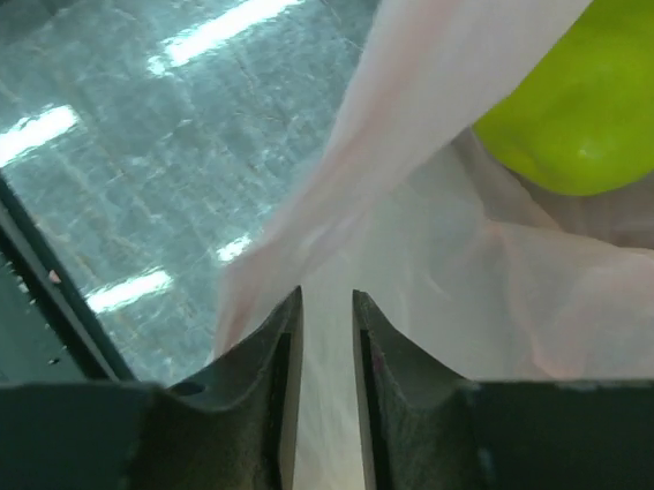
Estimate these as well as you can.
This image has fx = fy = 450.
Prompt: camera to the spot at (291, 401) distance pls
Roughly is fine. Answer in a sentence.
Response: Relative to the camera, the spot at (291, 401) sits at a depth of 5 inches.

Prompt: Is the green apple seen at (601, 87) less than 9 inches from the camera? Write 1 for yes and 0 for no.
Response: 1

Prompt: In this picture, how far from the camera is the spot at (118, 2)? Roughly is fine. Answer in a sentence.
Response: The distance between the lens and the spot at (118, 2) is 8 inches.

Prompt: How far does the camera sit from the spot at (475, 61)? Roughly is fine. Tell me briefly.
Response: The depth of the spot at (475, 61) is 7 inches.

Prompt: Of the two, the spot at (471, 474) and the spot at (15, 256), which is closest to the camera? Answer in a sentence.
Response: In the comparison between the spot at (471, 474) and the spot at (15, 256), the closer to the camera is the spot at (471, 474).

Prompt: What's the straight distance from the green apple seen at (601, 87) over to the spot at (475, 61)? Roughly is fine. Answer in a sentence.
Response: distance from the green apple seen at (601, 87) to the spot at (475, 61) is roughly 2 inches

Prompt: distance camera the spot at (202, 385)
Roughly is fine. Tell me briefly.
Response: The depth of the spot at (202, 385) is 3 inches.

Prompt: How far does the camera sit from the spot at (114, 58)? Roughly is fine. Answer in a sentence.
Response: In camera coordinates, the spot at (114, 58) has a depth of 9 inches.

